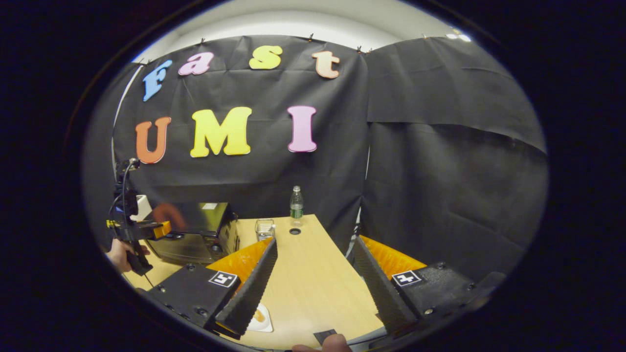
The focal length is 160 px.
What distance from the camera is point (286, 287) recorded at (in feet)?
1.17

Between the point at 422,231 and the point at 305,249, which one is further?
the point at 422,231

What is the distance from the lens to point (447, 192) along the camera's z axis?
0.54 metres

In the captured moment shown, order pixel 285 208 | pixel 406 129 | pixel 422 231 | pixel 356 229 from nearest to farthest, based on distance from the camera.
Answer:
pixel 422 231, pixel 406 129, pixel 285 208, pixel 356 229

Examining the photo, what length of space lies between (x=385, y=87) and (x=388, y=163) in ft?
1.92

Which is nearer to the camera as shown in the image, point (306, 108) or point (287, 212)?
point (306, 108)

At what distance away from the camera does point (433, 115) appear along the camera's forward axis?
1.862 feet

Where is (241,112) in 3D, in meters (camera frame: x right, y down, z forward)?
(-0.393, -0.419, 0.722)

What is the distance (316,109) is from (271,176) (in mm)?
512

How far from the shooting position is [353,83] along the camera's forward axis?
88.8 cm

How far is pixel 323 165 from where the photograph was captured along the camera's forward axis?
943mm

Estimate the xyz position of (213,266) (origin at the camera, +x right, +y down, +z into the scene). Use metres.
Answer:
(-0.071, 0.070, 0.077)

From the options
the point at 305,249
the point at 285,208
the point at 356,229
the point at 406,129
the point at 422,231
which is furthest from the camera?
the point at 356,229

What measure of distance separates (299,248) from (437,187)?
70.1 centimetres

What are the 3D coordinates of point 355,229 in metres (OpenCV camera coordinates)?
(0.328, 0.446, 1.159)

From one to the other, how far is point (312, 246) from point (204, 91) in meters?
1.07

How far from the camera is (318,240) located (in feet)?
1.97

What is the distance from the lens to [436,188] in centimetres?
58.9

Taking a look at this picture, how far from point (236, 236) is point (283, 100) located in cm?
81.7

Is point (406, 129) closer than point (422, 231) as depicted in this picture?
No

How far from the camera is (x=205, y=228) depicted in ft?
1.14

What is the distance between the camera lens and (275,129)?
80.3 centimetres

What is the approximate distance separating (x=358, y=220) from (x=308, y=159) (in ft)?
2.15
